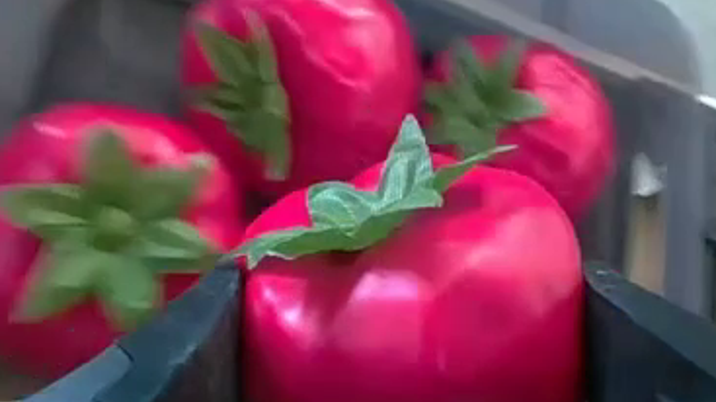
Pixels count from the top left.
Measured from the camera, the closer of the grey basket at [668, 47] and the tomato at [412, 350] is the tomato.
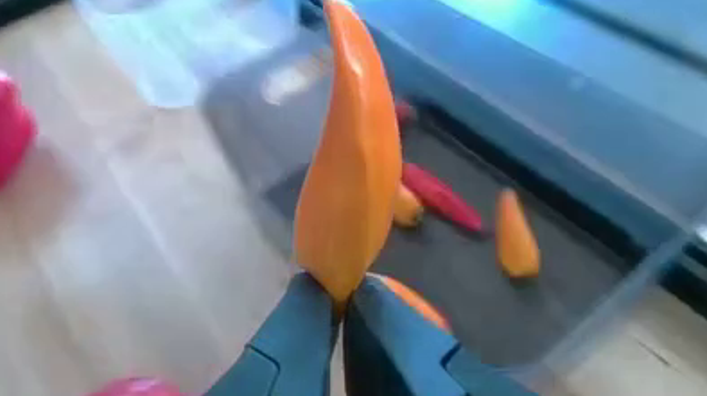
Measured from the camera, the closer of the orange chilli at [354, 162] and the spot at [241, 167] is the orange chilli at [354, 162].
